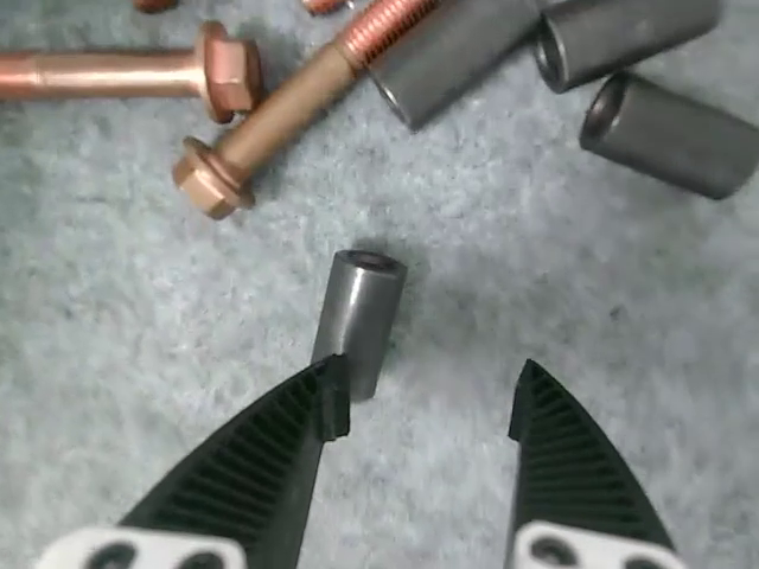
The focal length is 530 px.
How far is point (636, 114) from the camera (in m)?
0.112
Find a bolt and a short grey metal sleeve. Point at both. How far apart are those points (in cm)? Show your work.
Bolt: pixel (219, 71), depth ≈ 10.9 cm
Short grey metal sleeve: pixel (649, 129), depth ≈ 11.4 cm
Gap in the image plane ≈ 9.0 cm
Depth gap = 11.4 − 10.9 = 0.5 cm
Straight-line distance = √(gap in the image plane² + depth gap²) = √(9.0² + 0.5²) = 9.0 cm
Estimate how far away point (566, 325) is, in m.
0.142
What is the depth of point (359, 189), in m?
0.132
